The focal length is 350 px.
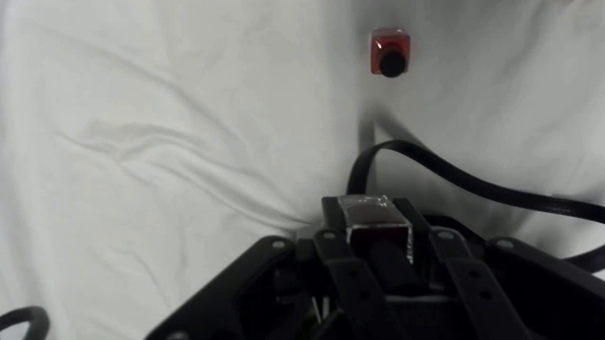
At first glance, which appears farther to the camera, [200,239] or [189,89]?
[200,239]

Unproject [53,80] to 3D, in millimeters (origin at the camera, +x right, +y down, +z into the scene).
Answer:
(-260, -96, 360)

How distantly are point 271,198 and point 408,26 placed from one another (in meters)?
0.215

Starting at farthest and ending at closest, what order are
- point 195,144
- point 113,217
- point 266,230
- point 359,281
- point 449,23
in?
point 113,217
point 266,230
point 195,144
point 449,23
point 359,281

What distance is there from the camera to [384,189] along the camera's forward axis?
1.162ft

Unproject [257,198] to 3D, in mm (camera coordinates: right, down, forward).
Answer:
(-52, 29, 383)

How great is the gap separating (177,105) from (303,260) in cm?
28.1

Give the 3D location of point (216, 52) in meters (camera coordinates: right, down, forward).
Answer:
(-0.081, -0.110, 0.318)

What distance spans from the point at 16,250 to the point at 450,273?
60.8cm

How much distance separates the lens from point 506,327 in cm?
7.6

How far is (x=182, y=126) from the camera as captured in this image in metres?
0.360

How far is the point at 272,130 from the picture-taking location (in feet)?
1.132

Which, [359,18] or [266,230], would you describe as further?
[266,230]

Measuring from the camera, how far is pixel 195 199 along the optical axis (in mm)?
401

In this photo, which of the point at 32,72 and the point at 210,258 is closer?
the point at 32,72

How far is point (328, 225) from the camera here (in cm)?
13.8

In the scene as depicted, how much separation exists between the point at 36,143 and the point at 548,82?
0.525m

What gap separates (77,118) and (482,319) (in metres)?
0.424

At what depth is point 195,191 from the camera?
0.395 meters

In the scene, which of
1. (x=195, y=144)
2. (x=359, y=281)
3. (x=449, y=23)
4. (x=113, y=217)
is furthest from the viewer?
(x=113, y=217)

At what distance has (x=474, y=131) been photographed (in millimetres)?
311

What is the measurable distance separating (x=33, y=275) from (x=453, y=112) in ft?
2.018

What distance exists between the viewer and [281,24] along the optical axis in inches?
11.70
